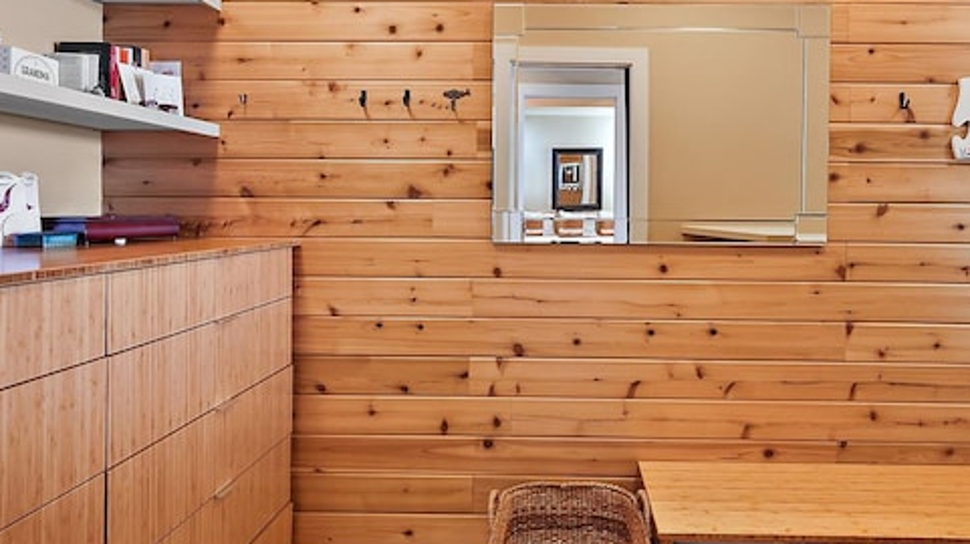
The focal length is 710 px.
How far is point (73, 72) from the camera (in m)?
1.740
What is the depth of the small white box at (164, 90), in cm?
199.2
